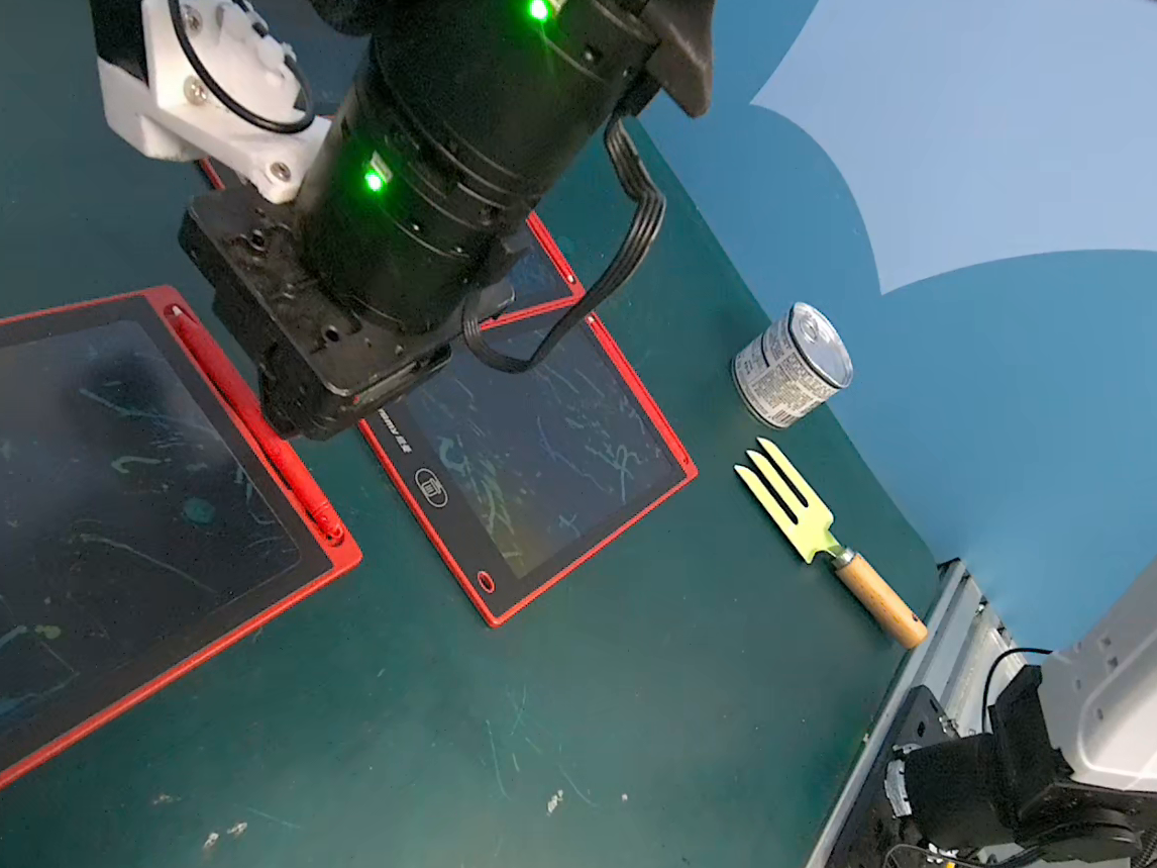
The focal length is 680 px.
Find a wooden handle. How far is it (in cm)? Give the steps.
Pixel: (867, 584)
Edge pixels: (842, 557), (919, 643)
Size in the image = sqrt((919 - 842)^2 + (643 - 557)^2) = 115 px
Real size: about 8.9 cm
Distance = focal length * real size / size in the image = 680 * 8.9 / 115 = 52.6 cm
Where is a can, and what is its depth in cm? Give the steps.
Pixel: (793, 366)
Edge pixels: (745, 401), (837, 332)
Size in the image = sqrt((837 - 745)^2 + (401 - 332)^2) = 115 px
Real size: about 8.8 cm
Distance = focal length * real size / size in the image = 680 * 8.8 / 115 = 52.0 cm
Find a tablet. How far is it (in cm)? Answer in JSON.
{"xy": [530, 463], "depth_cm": 37.9}
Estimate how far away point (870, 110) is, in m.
0.561
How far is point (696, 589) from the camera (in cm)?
41.9
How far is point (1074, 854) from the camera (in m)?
0.375
